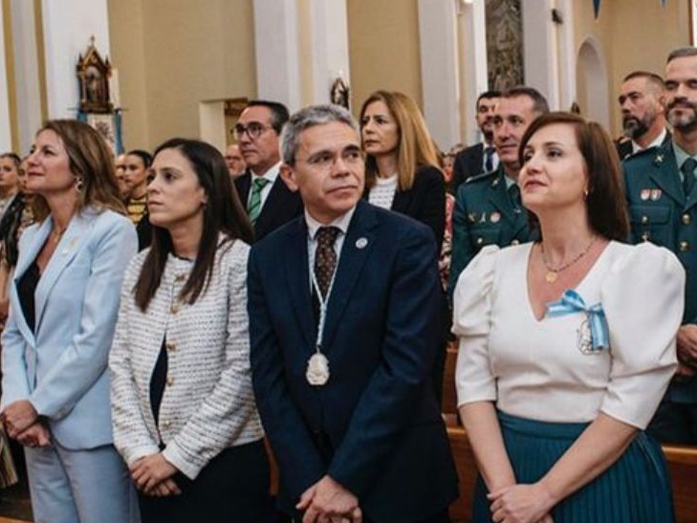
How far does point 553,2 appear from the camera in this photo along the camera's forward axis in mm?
15912

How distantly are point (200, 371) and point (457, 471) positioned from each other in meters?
0.69

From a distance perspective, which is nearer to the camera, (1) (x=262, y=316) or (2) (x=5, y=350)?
(1) (x=262, y=316)

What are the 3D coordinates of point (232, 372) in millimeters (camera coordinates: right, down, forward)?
(-274, 263, 2581)

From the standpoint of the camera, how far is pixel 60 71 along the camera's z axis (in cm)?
728

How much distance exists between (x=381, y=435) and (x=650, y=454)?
0.55 metres

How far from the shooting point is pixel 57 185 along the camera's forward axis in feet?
10.0

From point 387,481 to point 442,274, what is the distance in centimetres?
188

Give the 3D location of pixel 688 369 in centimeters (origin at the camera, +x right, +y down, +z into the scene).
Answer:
(93, 30, 289)

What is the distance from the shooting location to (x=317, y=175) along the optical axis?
2.45 metres

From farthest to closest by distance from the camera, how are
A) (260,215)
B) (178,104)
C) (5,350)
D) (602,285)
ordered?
(178,104), (260,215), (5,350), (602,285)

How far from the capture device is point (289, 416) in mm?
2374

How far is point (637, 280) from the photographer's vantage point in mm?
2108

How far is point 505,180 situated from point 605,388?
4.49ft

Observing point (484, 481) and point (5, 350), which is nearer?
point (484, 481)

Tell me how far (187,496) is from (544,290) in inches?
39.4

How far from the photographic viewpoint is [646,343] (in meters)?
2.07

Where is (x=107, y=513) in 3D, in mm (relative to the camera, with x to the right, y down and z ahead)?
(-626, 657, 2863)

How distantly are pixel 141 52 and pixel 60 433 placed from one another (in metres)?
8.92

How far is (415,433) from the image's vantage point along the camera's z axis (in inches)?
92.7

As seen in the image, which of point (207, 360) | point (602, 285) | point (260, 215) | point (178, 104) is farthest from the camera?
point (178, 104)

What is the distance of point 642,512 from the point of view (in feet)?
6.80

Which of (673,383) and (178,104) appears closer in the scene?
(673,383)
